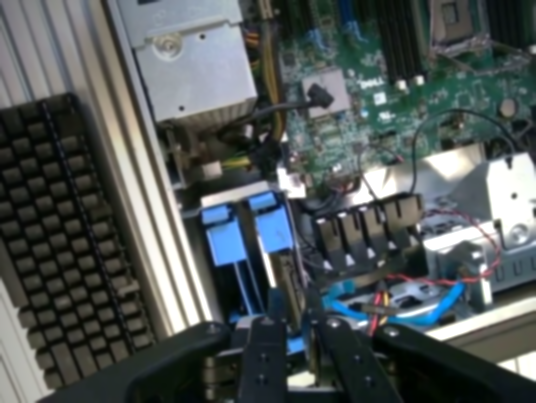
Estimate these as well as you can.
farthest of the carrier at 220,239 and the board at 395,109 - the board
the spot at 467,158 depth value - 15.5in
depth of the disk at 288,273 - 9.2in
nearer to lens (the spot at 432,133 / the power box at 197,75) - the power box at 197,75
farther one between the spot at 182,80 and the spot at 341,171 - the spot at 341,171
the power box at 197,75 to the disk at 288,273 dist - 5.6in
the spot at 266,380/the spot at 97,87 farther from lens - the spot at 97,87
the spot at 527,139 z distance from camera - 14.3in
